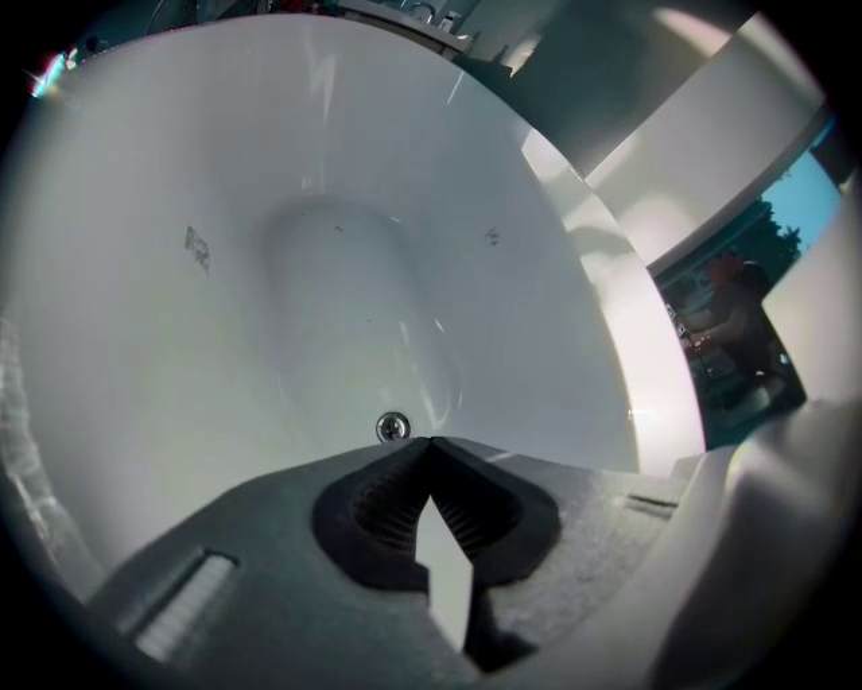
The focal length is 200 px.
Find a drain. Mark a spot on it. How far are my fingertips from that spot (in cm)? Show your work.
Where the fingertips would meet: at (444, 434), depth ≈ 11.0 cm
Drain: at (392, 426), depth ≈ 38.5 cm
Forward = object depth − fingertip depth = 38.5 − 11.0 = 27.5 cm
Right of the fingertips ≈ -8.4 cm
Down from the fingertips ≈ 11.9 cm
Distance = √(forward² + right² + down²) = √(27.5² + (-8.4)² + 11.9²) = 31.1 cm
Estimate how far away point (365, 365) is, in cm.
41.2
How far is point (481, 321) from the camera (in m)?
0.425
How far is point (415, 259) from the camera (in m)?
0.536
